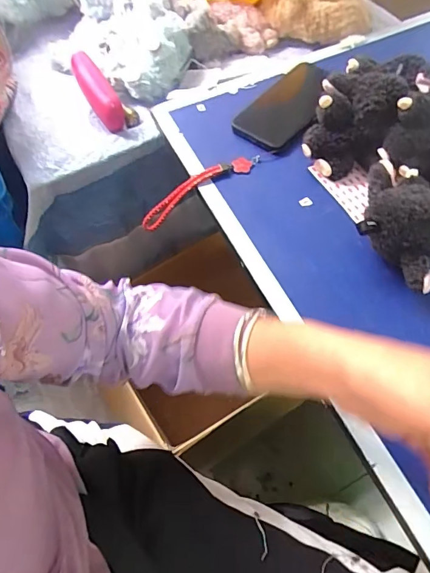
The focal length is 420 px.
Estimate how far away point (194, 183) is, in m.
0.501
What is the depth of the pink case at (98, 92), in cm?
58.9
